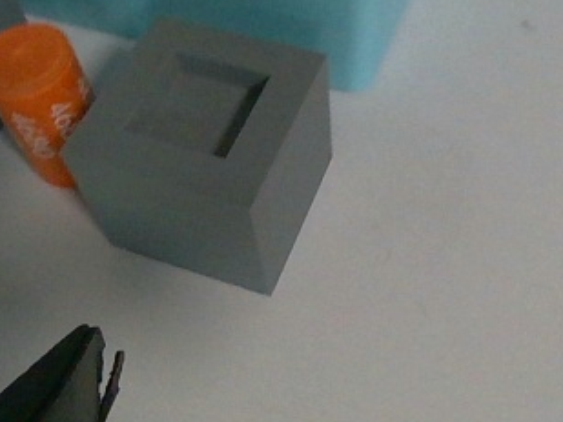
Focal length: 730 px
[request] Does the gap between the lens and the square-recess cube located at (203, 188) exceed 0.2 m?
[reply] yes
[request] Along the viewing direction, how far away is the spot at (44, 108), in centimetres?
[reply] 34.5 cm
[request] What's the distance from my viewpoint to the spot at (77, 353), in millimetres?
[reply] 93 mm
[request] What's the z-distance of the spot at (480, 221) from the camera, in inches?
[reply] 14.7 in
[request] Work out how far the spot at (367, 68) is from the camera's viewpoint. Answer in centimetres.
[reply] 40.5 cm
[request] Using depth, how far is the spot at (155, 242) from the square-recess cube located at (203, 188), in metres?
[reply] 0.070 m
